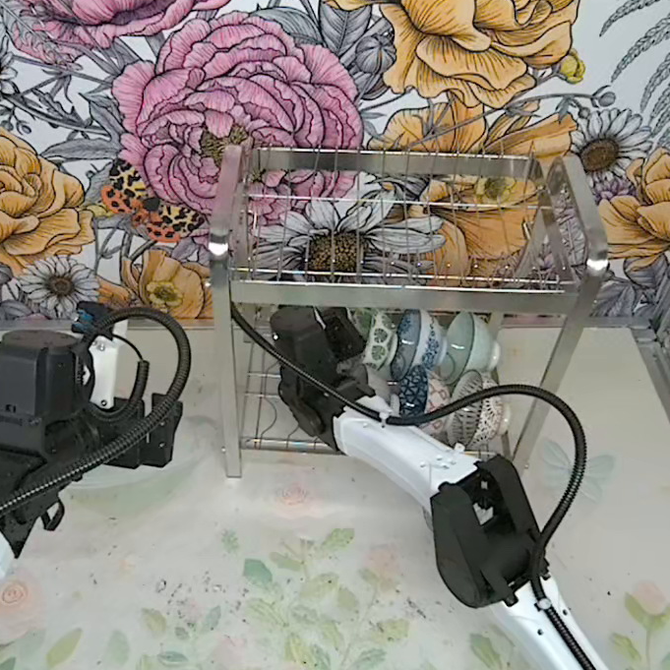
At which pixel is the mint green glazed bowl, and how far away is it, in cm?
(469, 343), 105.1 cm
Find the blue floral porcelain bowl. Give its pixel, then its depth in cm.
(432, 334), 105.3 cm
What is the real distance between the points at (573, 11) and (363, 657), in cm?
81.4
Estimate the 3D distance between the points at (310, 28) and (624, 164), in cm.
48.7
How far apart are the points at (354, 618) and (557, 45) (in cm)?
75.2
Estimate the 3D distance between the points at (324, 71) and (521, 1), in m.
0.246
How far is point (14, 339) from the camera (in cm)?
56.6
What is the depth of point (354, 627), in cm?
90.8
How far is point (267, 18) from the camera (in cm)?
89.7
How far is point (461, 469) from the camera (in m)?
0.733
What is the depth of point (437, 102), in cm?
98.5
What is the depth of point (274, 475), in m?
1.046
